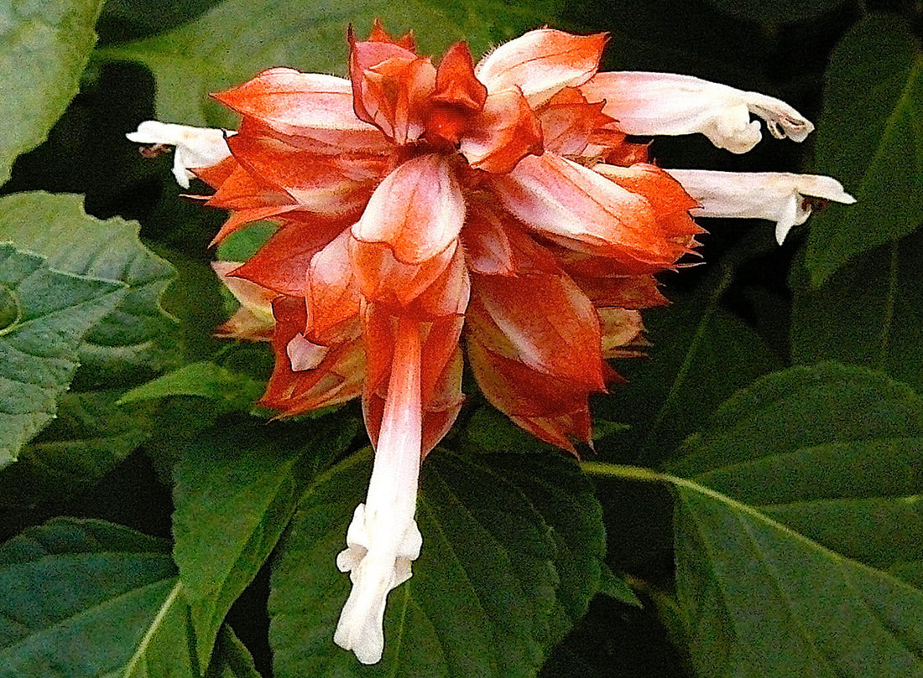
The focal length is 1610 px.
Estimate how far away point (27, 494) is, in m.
0.179
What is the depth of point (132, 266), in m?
0.172
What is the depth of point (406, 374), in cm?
14.0
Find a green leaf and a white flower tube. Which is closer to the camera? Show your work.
Green leaf: pixel (242, 506), depth ≈ 16.5 cm
White flower tube: pixel (386, 509), depth ≈ 13.6 cm
Comparison: 13.6 < 16.5
Closer to the camera: white flower tube
